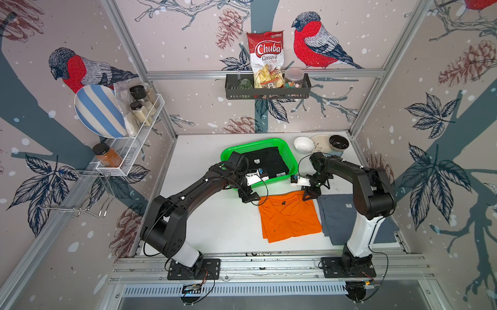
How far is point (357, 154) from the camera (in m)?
1.148
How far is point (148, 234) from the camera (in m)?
0.452
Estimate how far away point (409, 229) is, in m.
0.841
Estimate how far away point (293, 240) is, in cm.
81.4
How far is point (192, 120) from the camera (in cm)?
120.5
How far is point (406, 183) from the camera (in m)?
0.849
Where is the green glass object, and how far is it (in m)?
(245, 83), 0.916 m
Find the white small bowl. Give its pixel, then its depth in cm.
(304, 144), 113.0 cm
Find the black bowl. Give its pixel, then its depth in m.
(337, 143), 1.130 m
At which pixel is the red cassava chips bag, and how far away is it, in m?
(268, 72), 0.841 m
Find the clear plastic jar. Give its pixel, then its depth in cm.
(294, 76), 83.9 cm
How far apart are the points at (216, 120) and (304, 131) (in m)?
0.598
